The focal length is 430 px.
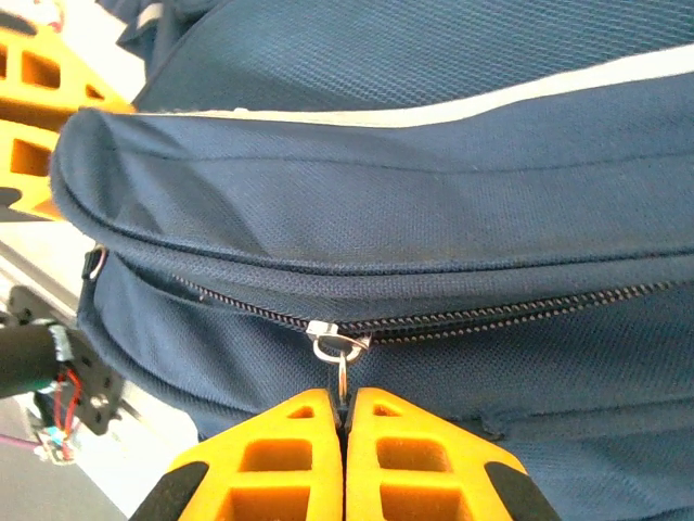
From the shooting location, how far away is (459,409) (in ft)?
0.383

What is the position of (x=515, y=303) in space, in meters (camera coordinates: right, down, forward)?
(0.042, 0.011, 0.107)

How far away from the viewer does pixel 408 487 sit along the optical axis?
0.058m

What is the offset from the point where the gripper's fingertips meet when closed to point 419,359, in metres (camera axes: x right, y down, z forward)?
(0.018, -0.008, 0.023)

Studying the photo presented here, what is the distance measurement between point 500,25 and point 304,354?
0.367 feet

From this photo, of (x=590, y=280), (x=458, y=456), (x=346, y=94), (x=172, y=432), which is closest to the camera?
(x=458, y=456)

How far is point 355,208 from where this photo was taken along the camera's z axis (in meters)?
0.118

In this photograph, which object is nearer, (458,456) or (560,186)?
(458,456)

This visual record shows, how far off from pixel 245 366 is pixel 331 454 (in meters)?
0.068

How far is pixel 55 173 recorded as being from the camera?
0.385 feet

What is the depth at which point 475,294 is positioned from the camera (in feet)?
0.339

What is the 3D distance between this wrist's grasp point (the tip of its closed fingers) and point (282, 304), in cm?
3.7

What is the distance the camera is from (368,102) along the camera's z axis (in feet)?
0.454

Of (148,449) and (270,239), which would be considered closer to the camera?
(270,239)

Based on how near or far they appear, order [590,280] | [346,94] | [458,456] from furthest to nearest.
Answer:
[346,94]
[590,280]
[458,456]

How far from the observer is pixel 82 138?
0.120 meters

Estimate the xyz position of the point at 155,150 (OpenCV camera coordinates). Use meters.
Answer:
(-0.060, -0.034, 0.132)

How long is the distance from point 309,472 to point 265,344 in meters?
0.068

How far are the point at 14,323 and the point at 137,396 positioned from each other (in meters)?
0.196

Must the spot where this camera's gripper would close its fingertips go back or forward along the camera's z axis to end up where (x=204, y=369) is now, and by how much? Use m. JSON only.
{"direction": "forward", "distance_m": 0.038}

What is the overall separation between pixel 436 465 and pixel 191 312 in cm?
9.0

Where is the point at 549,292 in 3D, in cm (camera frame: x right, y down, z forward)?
(4.9, 0.8, 10.3)

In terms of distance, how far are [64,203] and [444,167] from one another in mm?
106

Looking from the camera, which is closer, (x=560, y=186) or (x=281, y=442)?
(x=281, y=442)

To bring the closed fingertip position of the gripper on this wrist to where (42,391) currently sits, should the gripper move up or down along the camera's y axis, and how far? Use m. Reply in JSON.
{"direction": "down", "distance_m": 0.085}

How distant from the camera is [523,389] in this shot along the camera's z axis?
0.381ft

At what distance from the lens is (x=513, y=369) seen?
116mm
